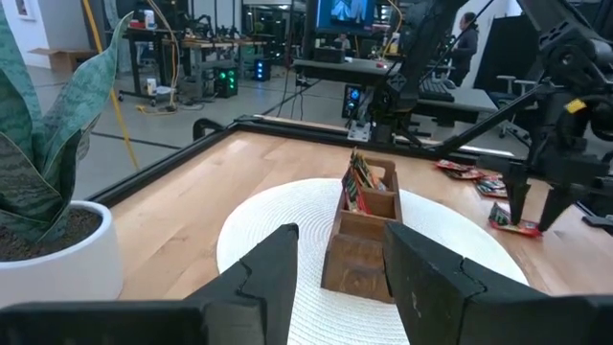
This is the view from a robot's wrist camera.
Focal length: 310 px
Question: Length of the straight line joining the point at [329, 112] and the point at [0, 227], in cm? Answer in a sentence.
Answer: The distance separating the point at [329, 112] and the point at [0, 227] is roughly 307.4 cm.

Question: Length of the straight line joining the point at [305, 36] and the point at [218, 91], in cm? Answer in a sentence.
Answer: The distance separating the point at [305, 36] and the point at [218, 91] is roughly 314.9 cm.

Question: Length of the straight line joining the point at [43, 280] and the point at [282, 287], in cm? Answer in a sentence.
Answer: The distance separating the point at [43, 280] and the point at [282, 287] is roughly 24.7 cm.

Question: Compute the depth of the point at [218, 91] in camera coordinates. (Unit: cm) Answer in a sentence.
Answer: In camera coordinates, the point at [218, 91] has a depth of 396.9 cm.

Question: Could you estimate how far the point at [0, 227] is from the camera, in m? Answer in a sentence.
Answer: The camera sees the point at [0, 227] at a depth of 0.233 m.

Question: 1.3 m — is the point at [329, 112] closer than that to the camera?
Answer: no

